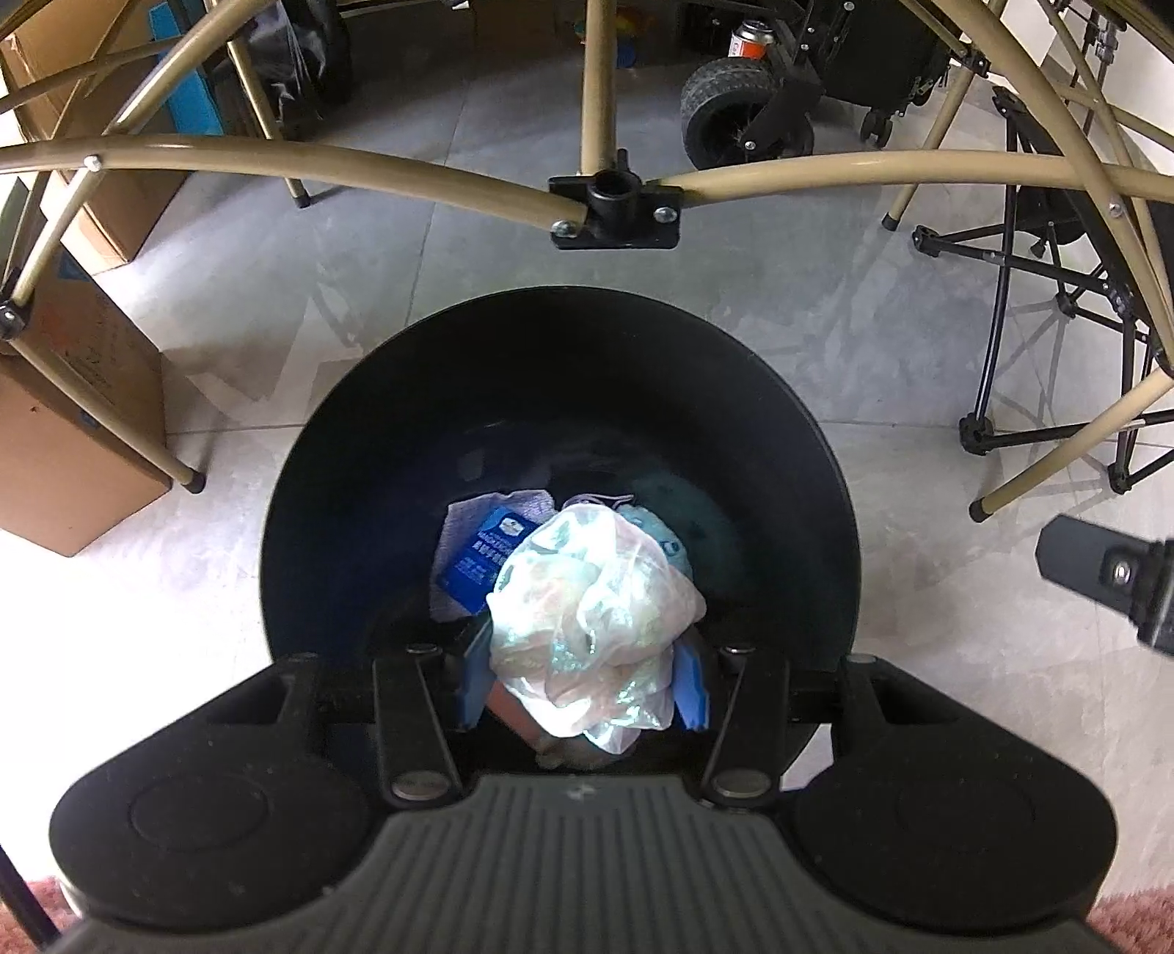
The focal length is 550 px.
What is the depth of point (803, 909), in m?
0.038
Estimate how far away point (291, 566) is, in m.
0.187
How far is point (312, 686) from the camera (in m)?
0.080
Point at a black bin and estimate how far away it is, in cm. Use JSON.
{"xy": [569, 392], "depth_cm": 28.5}
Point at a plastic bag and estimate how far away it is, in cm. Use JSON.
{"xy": [588, 604], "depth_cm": 12.7}
